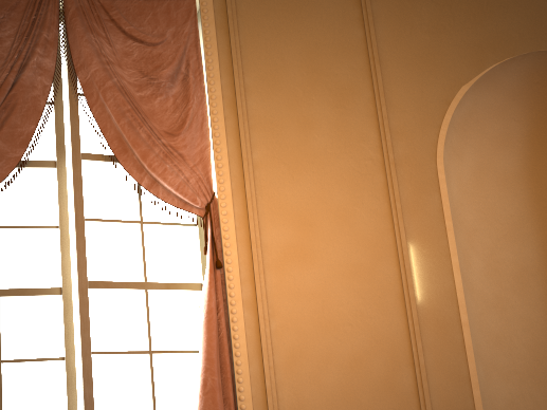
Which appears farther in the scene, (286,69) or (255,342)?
(286,69)

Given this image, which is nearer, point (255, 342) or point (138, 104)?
point (255, 342)

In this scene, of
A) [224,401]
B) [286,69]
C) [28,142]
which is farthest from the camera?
[286,69]

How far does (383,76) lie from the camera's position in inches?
178

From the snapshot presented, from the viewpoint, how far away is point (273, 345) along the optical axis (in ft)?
13.5

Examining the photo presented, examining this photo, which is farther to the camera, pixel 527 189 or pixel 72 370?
pixel 527 189

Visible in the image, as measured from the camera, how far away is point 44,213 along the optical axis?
171 inches

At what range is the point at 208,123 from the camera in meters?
4.49

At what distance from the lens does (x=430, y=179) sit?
4.32m

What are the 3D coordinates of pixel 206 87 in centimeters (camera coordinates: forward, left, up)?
(467, 33, 58)

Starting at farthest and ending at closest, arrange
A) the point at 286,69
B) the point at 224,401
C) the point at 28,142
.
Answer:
1. the point at 286,69
2. the point at 28,142
3. the point at 224,401

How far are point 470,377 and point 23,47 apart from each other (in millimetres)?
2509

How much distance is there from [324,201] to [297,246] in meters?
0.25

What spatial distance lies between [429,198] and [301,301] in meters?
0.75

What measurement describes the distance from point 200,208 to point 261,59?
81 centimetres

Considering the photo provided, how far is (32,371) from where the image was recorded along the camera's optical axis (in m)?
4.08

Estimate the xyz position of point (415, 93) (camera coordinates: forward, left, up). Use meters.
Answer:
(4.46, -0.67, 0.52)

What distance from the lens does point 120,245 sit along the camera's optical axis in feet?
14.2

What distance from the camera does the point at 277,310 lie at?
418 cm

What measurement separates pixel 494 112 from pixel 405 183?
25.2 inches

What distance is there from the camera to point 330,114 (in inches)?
177

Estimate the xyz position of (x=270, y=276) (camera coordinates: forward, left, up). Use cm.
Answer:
(423, 1, -32)

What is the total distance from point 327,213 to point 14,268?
1.45 m
